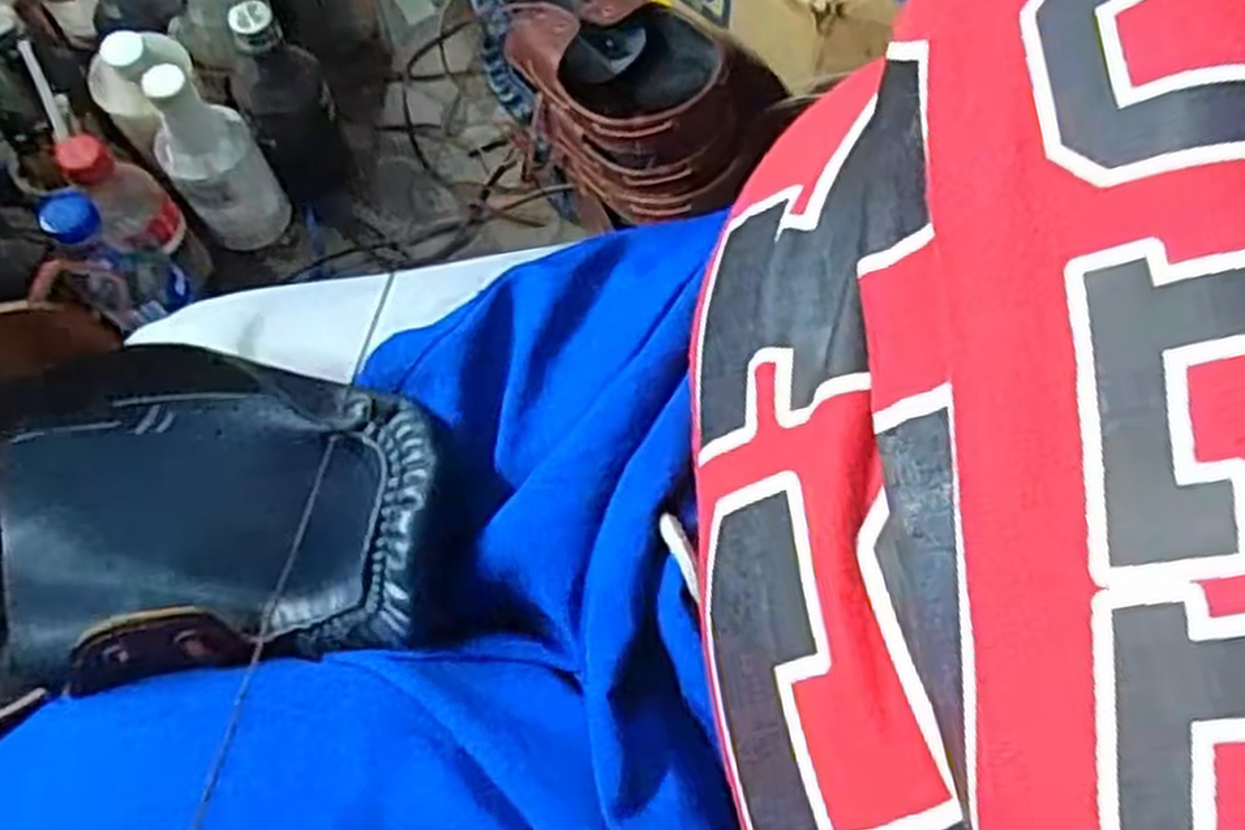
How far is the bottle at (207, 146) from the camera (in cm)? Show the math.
Endpoints: (150, 69), (274, 246)
True size ~ 16.3 cm
Size in pixels = sqrt((274 - 150)**2 + (246 - 69)**2) = 216 px
Focal length ~ 1000 px
Depth = focal length * true size / size in pixels = 1000 * 16.3 / 216 = 75.5 cm
